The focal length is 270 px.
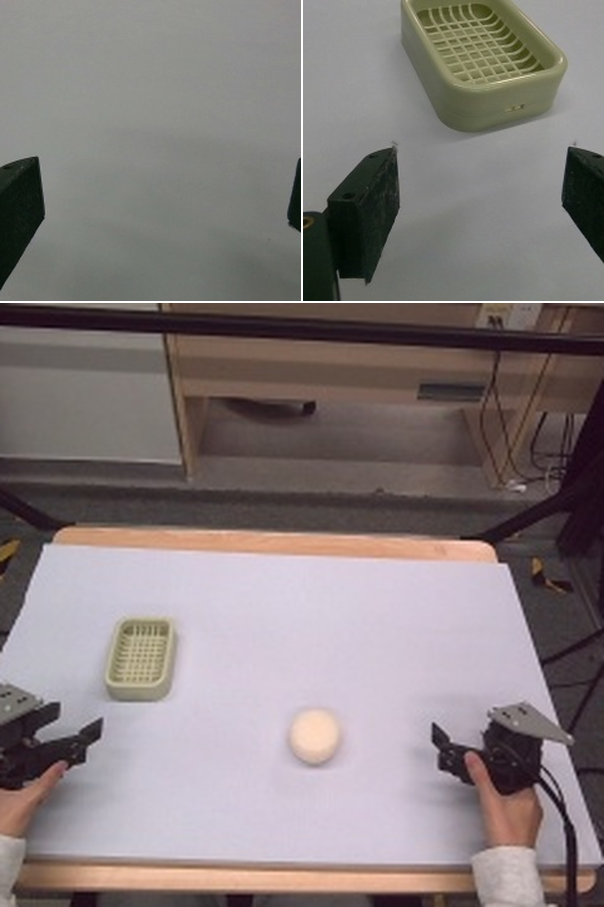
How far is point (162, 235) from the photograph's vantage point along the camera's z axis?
0.118 meters

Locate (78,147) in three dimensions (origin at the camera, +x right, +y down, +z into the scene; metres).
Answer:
(-0.041, -0.002, 0.153)

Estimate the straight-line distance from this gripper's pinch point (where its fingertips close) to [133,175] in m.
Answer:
0.031

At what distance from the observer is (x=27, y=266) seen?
0.360 feet

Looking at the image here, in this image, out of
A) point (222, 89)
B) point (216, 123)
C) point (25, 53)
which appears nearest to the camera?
point (216, 123)

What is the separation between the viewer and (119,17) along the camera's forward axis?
267 millimetres

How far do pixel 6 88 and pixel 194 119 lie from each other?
13.6 cm

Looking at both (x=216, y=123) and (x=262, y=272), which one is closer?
(x=262, y=272)

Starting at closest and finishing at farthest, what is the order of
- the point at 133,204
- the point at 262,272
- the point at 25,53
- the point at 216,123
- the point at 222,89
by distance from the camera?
the point at 262,272
the point at 133,204
the point at 216,123
the point at 222,89
the point at 25,53

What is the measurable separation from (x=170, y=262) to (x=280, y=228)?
51mm

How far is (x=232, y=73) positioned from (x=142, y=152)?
99 mm

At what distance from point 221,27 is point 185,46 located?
5.0cm

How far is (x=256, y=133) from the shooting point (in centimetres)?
15.8

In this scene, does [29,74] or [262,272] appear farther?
[29,74]

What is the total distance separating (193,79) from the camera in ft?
0.637

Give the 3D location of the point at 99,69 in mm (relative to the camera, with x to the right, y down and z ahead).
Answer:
(-39, -62, 206)

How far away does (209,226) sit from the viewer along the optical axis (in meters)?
0.121

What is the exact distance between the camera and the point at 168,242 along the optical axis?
0.381 feet

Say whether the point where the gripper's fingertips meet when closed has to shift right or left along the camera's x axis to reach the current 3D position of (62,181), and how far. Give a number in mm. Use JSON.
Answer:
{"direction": "left", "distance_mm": 50}

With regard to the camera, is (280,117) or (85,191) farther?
(280,117)

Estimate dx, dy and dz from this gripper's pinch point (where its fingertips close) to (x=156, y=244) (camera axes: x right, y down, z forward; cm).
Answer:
(-0.3, 3.1, 0.3)

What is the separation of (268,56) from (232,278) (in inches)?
6.83

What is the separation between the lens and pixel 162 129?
161 mm

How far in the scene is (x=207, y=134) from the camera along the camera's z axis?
0.158 meters

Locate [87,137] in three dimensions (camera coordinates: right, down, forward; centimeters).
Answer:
(-3.7, -0.8, 15.8)

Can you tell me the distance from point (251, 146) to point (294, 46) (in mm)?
123

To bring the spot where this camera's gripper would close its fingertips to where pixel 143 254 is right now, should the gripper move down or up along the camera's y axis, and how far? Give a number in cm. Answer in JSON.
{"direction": "down", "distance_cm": 3.5}
